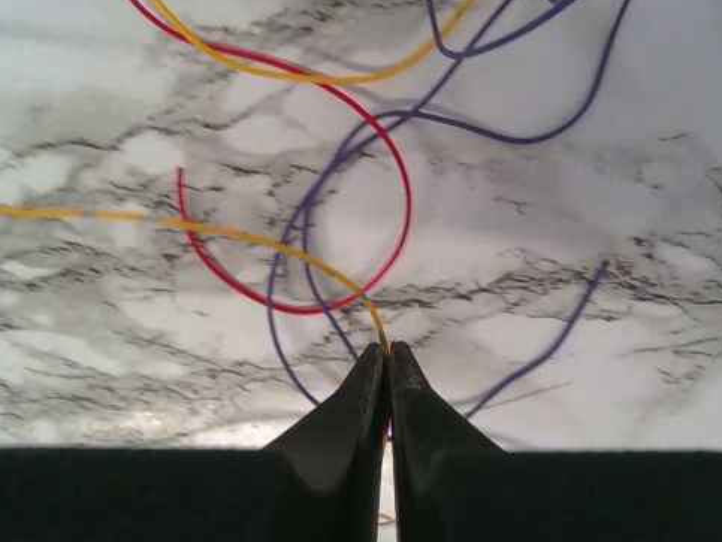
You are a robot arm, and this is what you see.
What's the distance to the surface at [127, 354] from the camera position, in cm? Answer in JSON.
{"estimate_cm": 21.7}
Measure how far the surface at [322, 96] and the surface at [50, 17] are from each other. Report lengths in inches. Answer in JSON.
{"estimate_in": 3.6}
